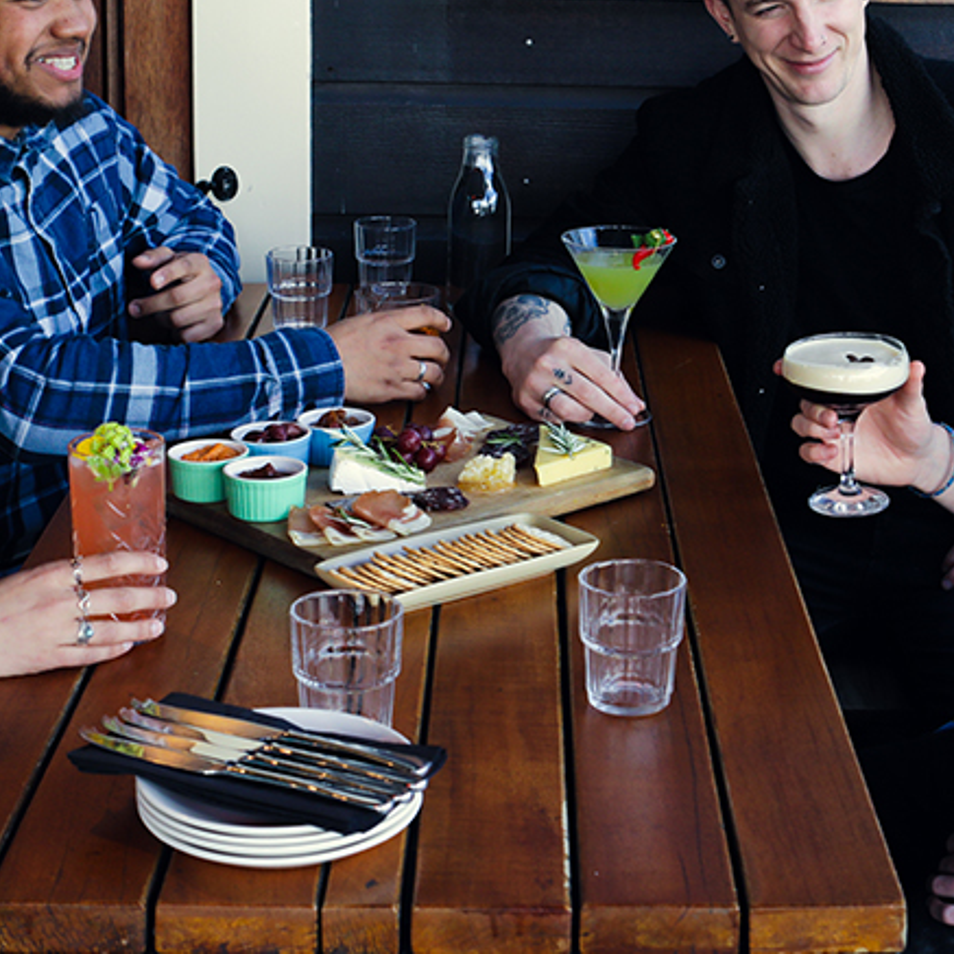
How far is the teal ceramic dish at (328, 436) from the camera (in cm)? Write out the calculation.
Endpoints: (296, 419), (375, 419)
Physical size ≈ 9.5 cm
Apparent size = 375 - 296 = 79 px
Focal length ≈ 1610 px
Distance from the camera = focal length × physical size / apparent size = 1610 × 9.5 / 79 = 193.6 cm
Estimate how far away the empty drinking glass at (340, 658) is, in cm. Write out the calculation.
Endpoints: (347, 590), (347, 713)
Physical size ≈ 10.4 cm
Apparent size = 713 - 590 = 123 px
Distance from the camera = focal length × physical size / apparent size = 1610 × 10.4 / 123 = 136.1 cm
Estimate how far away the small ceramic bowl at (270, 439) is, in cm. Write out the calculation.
Endpoints: (230, 432), (309, 443)
Physical size ≈ 9.5 cm
Apparent size = √((309 - 230)² + (443 - 432)²) = 80 px
Distance from the camera = focal length × physical size / apparent size = 1610 × 9.5 / 80 = 191.2 cm
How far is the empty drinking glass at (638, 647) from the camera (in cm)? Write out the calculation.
Endpoints: (631, 558), (631, 717)
Physical size ≈ 13.8 cm
Apparent size = 717 - 558 = 159 px
Distance from the camera = focal length × physical size / apparent size = 1610 × 13.8 / 159 = 139.7 cm
